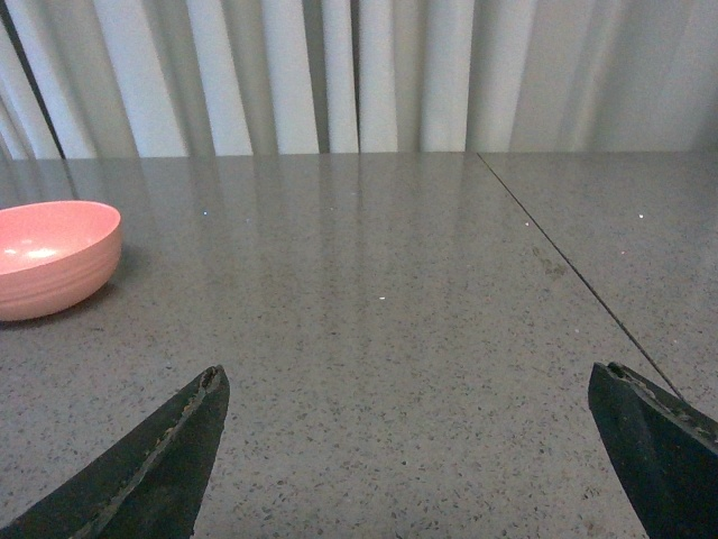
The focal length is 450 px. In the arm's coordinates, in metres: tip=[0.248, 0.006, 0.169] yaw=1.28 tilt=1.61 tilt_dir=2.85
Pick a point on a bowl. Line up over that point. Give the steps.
Bowl: at (36, 268)
Spot straight below the gripper: below the picture
Error right in the picture ≈ -0.215 m
Error up in the picture ≈ 0.170 m
Picture right, in the arm's axes = (cos(yaw), sin(yaw)) = (cos(1.28), sin(1.28)) = (0.287, 0.958)
Picture up, in the arm's axes = (-sin(yaw), cos(yaw)) = (-0.958, 0.287)
Move = error right × picture right + error up × picture up = -0.215 × (0.287, 0.958) + 0.170 × (-0.958, 0.287) = (-0.225, -0.157) m
Goal = tip + move = (0.248, 0.006) + (-0.225, -0.157) = (0.023, -0.151) m
Length of the move = √((-0.225)² + (-0.157)²) = 0.274 m
Lined up already (within 0.02 m)? 0.274 ≥ 0.02, so no
